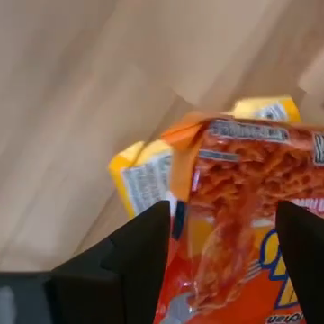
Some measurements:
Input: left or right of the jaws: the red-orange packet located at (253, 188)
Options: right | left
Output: right
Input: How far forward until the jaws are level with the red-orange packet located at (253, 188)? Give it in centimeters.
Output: 0.9 cm.
